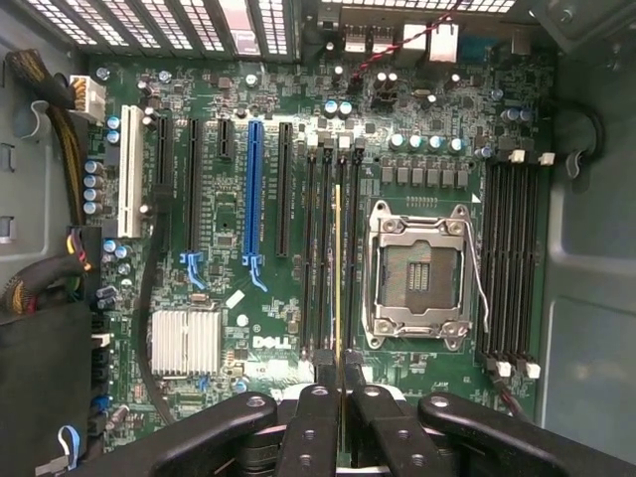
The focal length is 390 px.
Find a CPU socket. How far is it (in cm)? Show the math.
Location: (417, 273)
Edge pixels: (415, 336), (420, 216)
Span in the image = √((420 - 415)² + (336 - 216)²) = 120 px
Real span ≈ 8.3 cm
Distance = focal length × real span / span in the image = 390 × 8.3 / 120 = 27.0 cm
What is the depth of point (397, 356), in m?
0.28
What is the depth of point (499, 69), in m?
0.27
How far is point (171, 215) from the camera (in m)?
0.27
